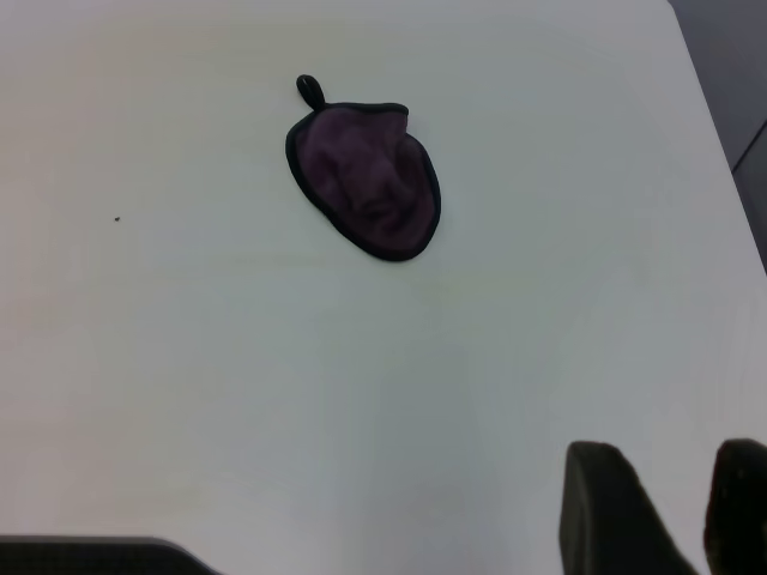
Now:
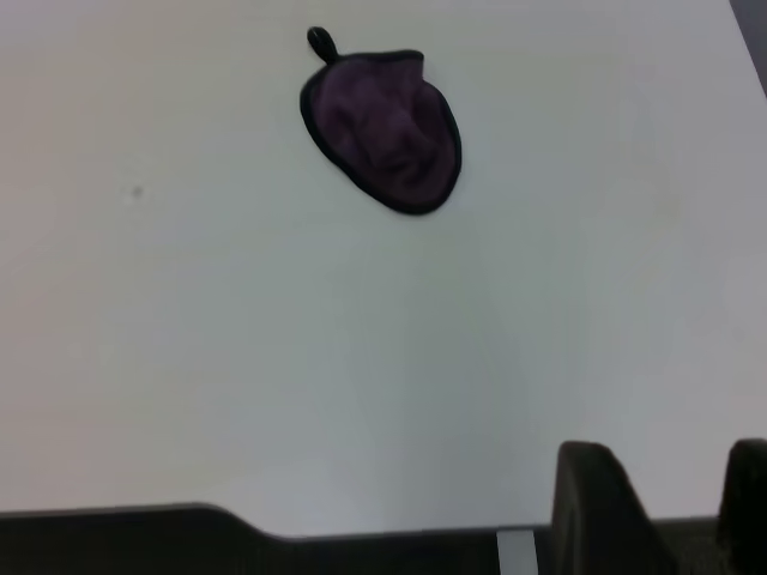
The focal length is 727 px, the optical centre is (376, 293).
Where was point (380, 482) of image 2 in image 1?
[341, 526]
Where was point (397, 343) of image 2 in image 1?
[367, 385]
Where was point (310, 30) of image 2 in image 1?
[300, 78]
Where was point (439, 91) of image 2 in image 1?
[421, 144]
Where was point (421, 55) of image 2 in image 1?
[406, 109]
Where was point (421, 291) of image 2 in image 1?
[394, 336]
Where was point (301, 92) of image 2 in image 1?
[287, 136]
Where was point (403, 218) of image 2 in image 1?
[380, 264]
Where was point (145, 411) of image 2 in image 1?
[105, 440]
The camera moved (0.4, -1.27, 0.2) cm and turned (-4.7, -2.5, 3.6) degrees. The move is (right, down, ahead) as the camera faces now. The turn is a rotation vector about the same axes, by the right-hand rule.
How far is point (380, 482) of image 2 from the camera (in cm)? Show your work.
In image 1: (341, 526)
Lens distortion: small
Without the rotation = (341, 526) rotated by (4.7, 2.5, -3.6) degrees = (386, 462)
Parallax in y = 462 - 482 = -20 px
Pixels from centre = 462 - 293 = 169 px
Depth = (focal length · move down - pixels from centre · move ahead) / parallax = (727 · (-1.27) - 169 · 0.2) / (-20) = (-923.29 - 33.8) / (-20) = -957.09 / (-20) = 47.9 cm
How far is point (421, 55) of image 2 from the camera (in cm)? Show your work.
In image 1: (406, 109)
Lens distortion: small
Without the rotation = (406, 109) rotated by (4.7, 2.5, -3.6) degrees = (425, 41)
Parallax in y = 41 - 55 = -14 px
Pixels from centre = 41 - 293 = -252 px
Depth = (focal length · move down - pixels from centre · move ahead) / parallax = (727 · (-1.27) - (-252) · 0.2) / (-14) = (-923.29 - (-50.4)) / (-14) = -872.89 / (-14) = 62.3 cm
